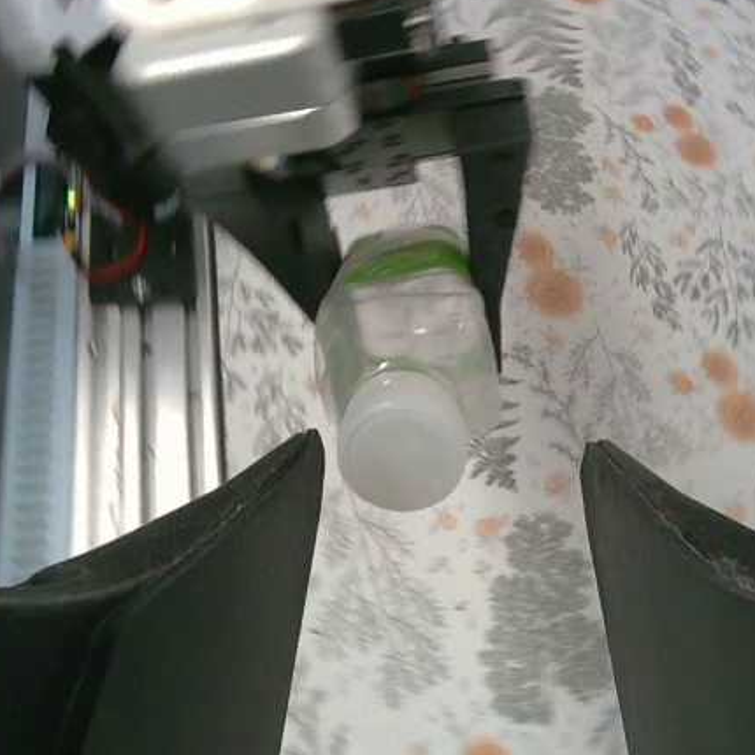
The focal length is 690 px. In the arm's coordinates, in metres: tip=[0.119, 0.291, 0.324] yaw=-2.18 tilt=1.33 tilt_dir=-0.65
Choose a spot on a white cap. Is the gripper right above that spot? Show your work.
White cap: pixel (401, 452)
Going straight down, the gripper lands at: (435, 487)
Gap right in the picture: about -0.010 m
Gap up in the picture: about 0.007 m
Picture right, in the arm's axes = (cos(yaw), sin(yaw)) = (cos(-2.18), sin(-2.18)) = (-0.572, -0.820)
Picture up, in the arm's axes = (-sin(yaw), cos(yaw)) = (0.820, -0.572)
Move = gap right * picture right + gap up * picture up = -0.010 * (-0.572, -0.820) + 0.007 * (0.820, -0.572) = (0.011, 0.004) m
Goal = tip + move = (0.119, 0.291) + (0.011, 0.004) = (0.130, 0.295) m
Distance to move = sqrt(0.011^2 + 0.004^2) = 0.012 m
Lined up (within 0.02 m)? 0.012 < 0.02, so yes
